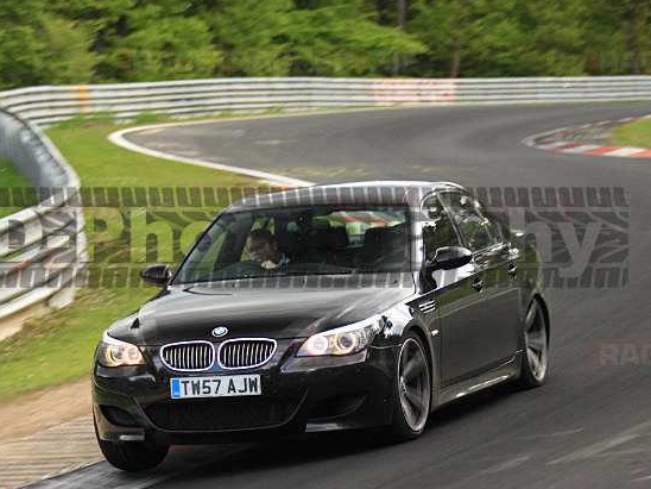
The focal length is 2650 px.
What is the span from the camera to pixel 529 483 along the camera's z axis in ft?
41.2

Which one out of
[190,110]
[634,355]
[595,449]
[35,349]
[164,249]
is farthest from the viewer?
[190,110]

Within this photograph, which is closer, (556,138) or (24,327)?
(24,327)

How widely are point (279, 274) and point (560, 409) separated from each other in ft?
6.27

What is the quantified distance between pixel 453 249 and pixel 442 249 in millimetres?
77

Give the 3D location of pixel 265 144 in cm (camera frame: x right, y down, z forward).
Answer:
(-120, -200, 5301)

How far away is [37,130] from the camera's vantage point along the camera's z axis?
40.8 m

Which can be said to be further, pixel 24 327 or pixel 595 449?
pixel 24 327

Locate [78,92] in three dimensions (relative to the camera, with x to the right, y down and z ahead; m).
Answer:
(-6.08, -3.75, 65.25)

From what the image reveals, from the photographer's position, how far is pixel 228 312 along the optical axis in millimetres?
14642

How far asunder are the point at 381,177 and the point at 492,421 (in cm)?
2623

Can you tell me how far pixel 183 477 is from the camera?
47.5ft

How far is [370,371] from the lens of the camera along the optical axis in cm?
1412

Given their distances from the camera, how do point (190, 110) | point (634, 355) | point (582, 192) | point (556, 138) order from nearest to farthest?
point (634, 355) → point (582, 192) → point (556, 138) → point (190, 110)

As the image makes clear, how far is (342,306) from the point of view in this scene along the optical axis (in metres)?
14.6

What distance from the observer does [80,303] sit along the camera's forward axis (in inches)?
1053

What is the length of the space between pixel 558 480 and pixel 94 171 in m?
32.2

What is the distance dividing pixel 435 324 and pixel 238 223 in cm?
210

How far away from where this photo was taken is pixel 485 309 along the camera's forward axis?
1692 centimetres

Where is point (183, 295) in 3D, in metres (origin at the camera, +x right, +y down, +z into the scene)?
(-0.85, 0.31, 15.83)

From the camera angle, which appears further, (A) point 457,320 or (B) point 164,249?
(B) point 164,249

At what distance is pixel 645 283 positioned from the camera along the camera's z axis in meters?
24.6

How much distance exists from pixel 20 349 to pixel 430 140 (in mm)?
31925
